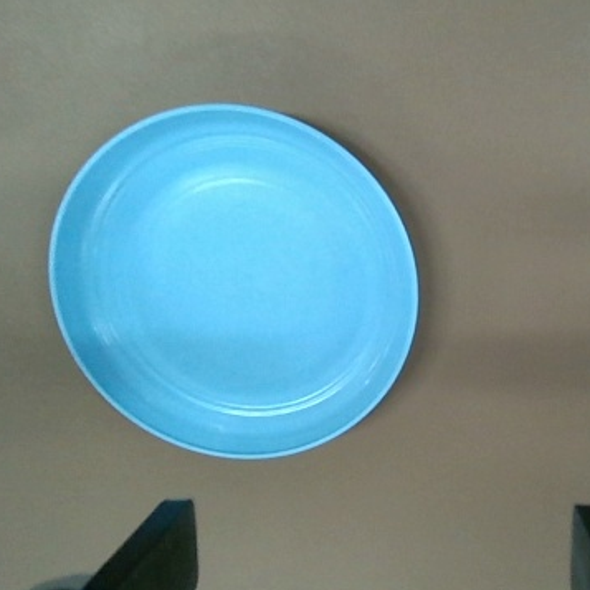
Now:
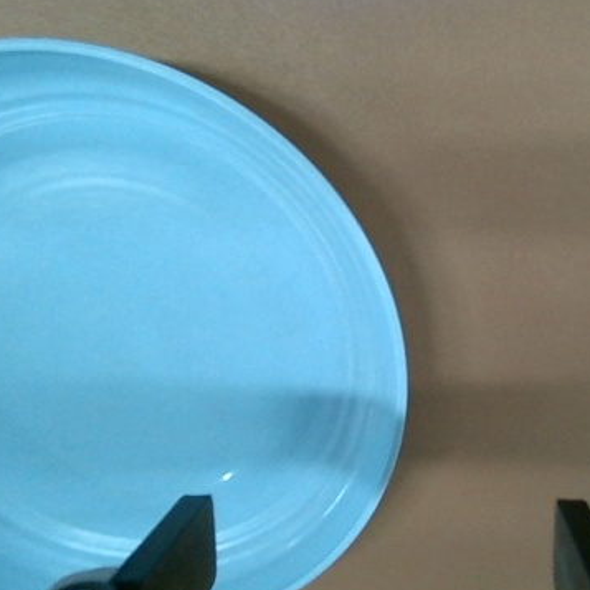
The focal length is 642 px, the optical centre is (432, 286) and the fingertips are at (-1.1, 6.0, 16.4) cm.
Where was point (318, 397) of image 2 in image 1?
[358, 329]
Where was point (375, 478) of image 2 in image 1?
[384, 380]
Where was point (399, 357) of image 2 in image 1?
[409, 303]
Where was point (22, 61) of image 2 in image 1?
[209, 116]
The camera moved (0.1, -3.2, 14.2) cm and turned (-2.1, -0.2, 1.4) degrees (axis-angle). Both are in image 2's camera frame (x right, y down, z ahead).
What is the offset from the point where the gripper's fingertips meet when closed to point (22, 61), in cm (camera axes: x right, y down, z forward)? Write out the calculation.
In image 1: (209, 116)
Lens distortion: small
Without the rotation = (209, 116) rotated by (2.1, 0.2, -1.4) degrees = (205, 96)
Shift in x = 205 − 22 = 183 px
Pixels from centre = 205 − 432 = -227 px
Depth = (focal length × move right − pixels from centre × move ahead) / shift = (642 × 0.1 − (-227) × 14.2) / 183 = (64.2 − (-3223.4)) / 183 = 3287.6 / 183 = 18.0 cm
Right of the camera ≈ -11.7 cm
Down from the camera ≈ -6.4 cm
Offset = (right, down, depth) − fingertips = (-11.7, -6.4, 18.0) − (-1.1, 6.0, 16.4) = (-10.6, -12.4, 1.6) cm
Is that point where the fingertips would close? no
